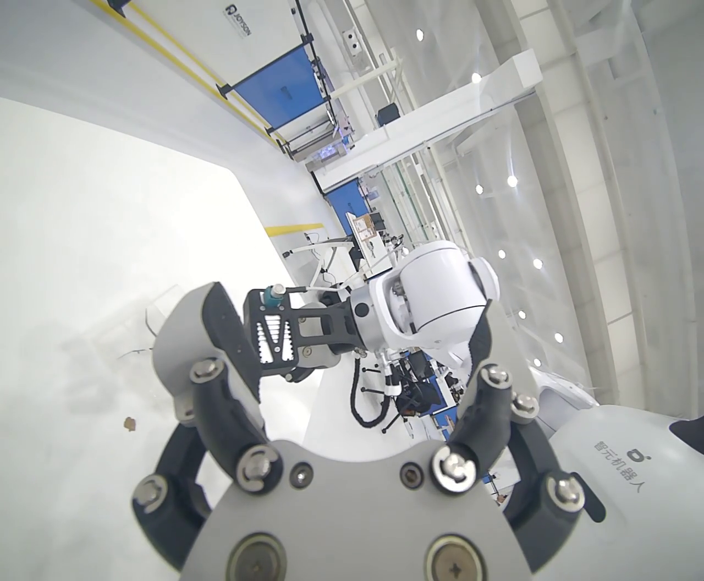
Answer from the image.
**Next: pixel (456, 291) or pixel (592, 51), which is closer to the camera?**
Pixel (456, 291)

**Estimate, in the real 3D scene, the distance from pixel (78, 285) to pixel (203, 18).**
282.9 cm

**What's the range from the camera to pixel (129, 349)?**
26.9 cm

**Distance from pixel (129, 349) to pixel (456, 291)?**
33.8 cm

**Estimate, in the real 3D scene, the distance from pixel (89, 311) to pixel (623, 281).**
551.2 cm

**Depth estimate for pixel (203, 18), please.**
186.7 cm

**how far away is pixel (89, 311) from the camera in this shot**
24.6 cm

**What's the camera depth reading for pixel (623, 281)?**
373.0 cm

